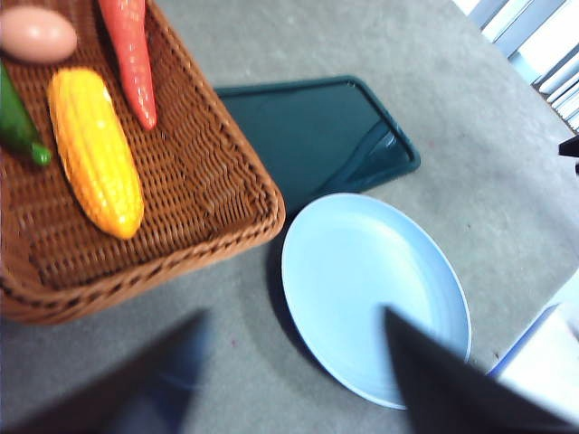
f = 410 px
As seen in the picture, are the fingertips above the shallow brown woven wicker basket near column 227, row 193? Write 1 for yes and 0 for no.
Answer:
0.
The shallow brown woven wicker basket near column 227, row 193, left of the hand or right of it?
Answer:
Left!
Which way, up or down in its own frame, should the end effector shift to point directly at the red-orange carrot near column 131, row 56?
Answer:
In the tool frame, the vertical direction toward the red-orange carrot near column 131, row 56 is up.
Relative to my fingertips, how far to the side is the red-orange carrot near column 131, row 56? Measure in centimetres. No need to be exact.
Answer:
For the red-orange carrot near column 131, row 56: 14 centimetres to the left.
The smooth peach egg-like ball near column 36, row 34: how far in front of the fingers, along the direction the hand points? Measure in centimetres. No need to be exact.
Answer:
Around 25 centimetres forward.
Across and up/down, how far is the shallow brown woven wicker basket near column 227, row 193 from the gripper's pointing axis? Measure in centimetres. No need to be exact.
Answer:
Aligning the claw with the shallow brown woven wicker basket near column 227, row 193 in gripper coordinates takes 6 centimetres to the left and 3 centimetres down.
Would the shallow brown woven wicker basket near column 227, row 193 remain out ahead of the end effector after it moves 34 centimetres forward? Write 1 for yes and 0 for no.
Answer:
0
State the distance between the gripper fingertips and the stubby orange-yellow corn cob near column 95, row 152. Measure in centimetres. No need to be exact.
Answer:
Around 22 centimetres to the stubby orange-yellow corn cob near column 95, row 152.
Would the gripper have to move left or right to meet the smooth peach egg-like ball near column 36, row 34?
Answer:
My answer: left.
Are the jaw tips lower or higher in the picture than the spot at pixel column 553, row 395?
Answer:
The jaw tips are higher in the picture.
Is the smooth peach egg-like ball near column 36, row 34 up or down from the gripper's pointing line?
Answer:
In the tool frame, the vertical direction toward the smooth peach egg-like ball near column 36, row 34 is up.
